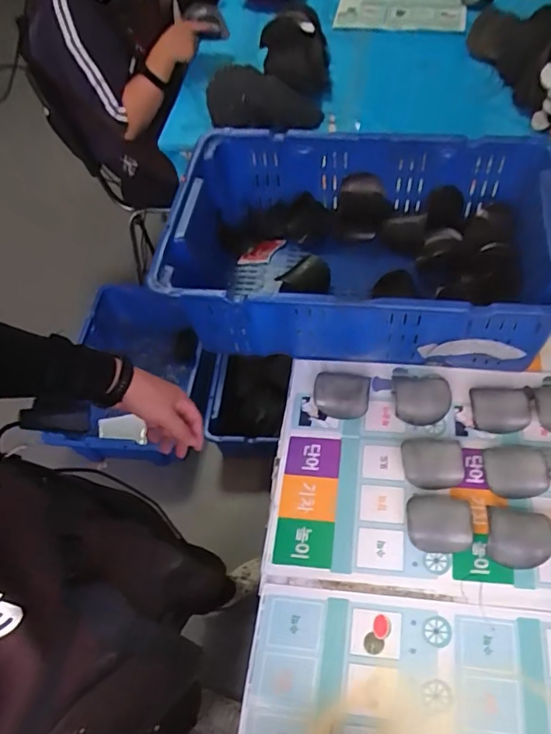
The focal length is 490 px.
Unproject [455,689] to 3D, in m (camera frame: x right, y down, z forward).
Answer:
(0.232, 0.416, 0.558)

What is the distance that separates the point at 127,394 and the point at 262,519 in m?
0.997

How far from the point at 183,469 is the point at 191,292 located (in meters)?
0.924

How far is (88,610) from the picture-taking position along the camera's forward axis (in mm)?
384

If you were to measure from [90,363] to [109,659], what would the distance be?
338 mm

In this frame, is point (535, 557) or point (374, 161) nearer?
point (535, 557)

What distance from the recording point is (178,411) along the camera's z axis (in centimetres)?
68.9

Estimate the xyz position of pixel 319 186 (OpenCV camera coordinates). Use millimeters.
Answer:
(100, -372, 1130)

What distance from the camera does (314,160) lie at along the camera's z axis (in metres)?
1.093

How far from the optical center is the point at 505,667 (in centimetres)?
56.4

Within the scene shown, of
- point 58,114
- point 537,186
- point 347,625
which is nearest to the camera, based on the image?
point 347,625

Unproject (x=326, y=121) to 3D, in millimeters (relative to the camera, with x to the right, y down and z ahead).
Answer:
(143, -625, 1419)

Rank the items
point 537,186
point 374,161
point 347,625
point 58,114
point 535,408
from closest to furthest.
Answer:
point 347,625, point 535,408, point 537,186, point 374,161, point 58,114

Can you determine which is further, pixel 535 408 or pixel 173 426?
pixel 535 408

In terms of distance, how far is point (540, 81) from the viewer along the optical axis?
1316 millimetres

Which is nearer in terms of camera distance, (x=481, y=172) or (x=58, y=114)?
(x=481, y=172)

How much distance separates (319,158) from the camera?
42.57 inches

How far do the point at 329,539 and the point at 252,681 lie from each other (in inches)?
8.49

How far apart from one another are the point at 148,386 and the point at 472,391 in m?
0.511

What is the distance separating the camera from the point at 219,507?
1.601 meters

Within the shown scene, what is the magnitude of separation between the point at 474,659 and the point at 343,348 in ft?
1.733

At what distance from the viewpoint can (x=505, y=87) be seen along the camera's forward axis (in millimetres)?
1497

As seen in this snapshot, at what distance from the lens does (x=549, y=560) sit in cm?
63.8
